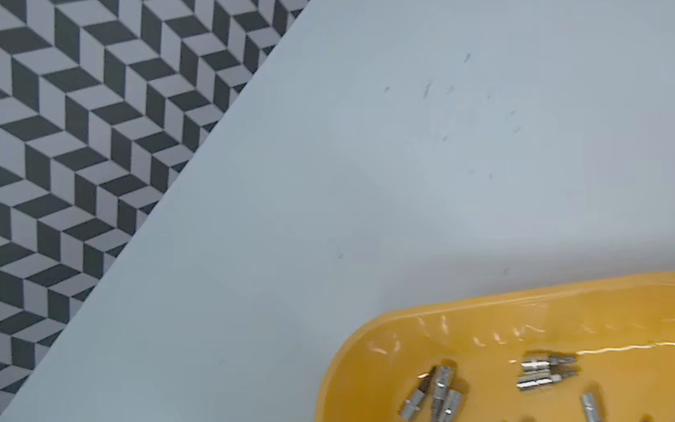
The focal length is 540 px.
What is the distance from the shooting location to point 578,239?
33.1 cm

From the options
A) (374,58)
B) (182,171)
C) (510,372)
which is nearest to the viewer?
(510,372)

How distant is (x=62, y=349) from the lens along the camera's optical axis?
54.7 cm

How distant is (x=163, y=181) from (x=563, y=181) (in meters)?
0.41

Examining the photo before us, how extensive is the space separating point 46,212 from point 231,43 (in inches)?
8.93

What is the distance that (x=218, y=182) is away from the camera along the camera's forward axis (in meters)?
0.54

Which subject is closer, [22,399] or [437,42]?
[437,42]

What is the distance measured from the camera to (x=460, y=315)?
300 mm

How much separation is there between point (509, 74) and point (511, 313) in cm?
21.6

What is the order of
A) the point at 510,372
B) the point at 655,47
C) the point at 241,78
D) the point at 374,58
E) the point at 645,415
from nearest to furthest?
the point at 645,415, the point at 510,372, the point at 655,47, the point at 374,58, the point at 241,78

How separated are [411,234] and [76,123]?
33.7cm

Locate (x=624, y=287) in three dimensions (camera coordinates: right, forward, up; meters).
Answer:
(0.143, 0.242, -0.034)

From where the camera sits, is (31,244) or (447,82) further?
(31,244)

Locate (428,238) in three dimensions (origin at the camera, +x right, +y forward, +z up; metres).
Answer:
(0.069, 0.395, -0.019)

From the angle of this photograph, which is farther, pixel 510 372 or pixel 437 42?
pixel 437 42

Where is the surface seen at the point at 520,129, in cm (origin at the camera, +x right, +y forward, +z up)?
(13.9, 39.9, 5.9)

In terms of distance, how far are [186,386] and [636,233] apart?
0.35 metres

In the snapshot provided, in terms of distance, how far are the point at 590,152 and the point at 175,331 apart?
13.90 inches

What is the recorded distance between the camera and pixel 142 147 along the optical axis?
2.006 ft

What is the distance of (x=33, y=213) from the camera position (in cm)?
58.3

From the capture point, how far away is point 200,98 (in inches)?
24.89

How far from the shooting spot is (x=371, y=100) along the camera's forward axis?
19.44 inches

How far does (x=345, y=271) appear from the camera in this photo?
42.0cm
